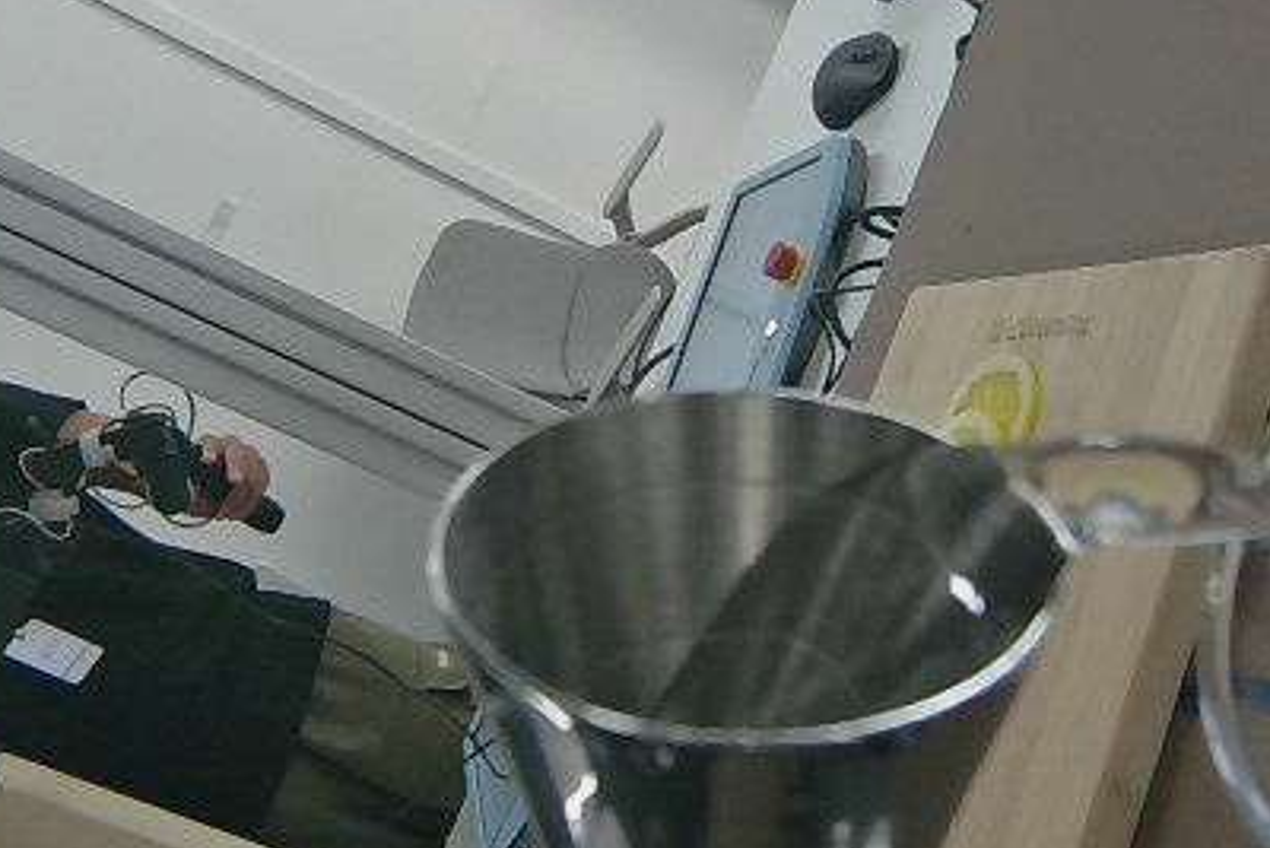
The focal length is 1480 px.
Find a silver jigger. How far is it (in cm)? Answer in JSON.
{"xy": [754, 767], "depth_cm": 14.7}
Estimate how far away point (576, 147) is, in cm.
271.6
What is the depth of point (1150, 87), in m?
0.61
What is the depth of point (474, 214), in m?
2.64
